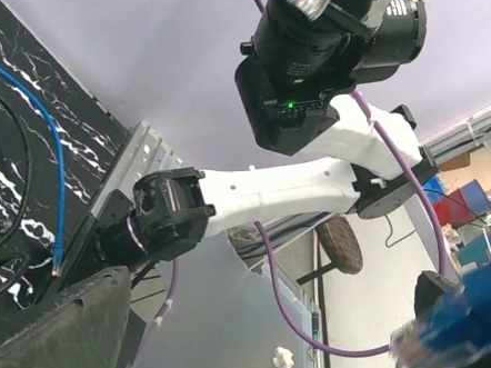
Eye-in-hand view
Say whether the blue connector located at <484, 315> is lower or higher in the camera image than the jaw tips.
lower

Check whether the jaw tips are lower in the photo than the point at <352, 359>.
no

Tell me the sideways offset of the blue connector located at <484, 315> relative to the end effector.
45 mm to the right

